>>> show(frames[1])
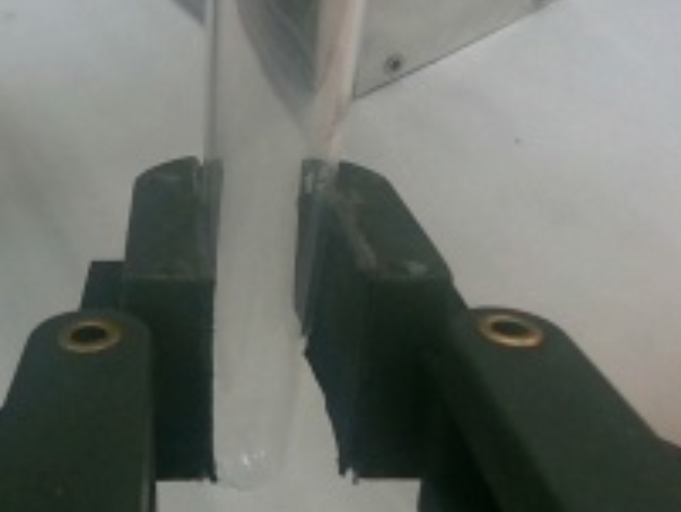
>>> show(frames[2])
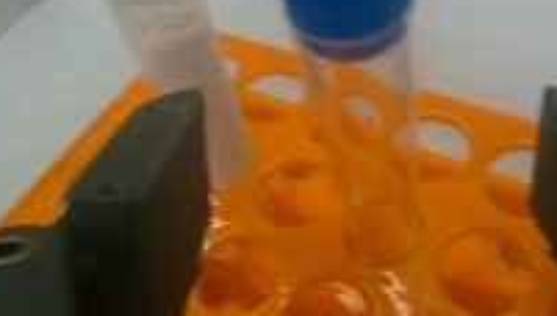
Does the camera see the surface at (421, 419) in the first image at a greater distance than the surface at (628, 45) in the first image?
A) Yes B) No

B

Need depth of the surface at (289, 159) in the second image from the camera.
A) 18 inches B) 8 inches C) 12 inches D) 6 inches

D

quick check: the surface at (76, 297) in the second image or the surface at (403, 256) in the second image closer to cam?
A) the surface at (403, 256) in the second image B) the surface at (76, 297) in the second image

B

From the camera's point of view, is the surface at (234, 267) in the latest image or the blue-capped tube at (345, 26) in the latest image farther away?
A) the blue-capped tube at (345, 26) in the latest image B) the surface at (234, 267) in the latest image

B

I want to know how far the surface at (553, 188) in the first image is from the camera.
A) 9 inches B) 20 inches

A

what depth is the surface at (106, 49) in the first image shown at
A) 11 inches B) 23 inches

A

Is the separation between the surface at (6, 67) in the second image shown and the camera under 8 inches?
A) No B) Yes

A

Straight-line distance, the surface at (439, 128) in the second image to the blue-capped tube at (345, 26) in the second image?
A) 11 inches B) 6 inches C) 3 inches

C

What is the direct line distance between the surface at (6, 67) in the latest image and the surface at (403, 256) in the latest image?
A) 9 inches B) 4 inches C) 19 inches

A

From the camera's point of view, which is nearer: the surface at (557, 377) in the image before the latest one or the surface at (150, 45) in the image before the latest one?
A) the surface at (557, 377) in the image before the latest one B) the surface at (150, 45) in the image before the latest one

A

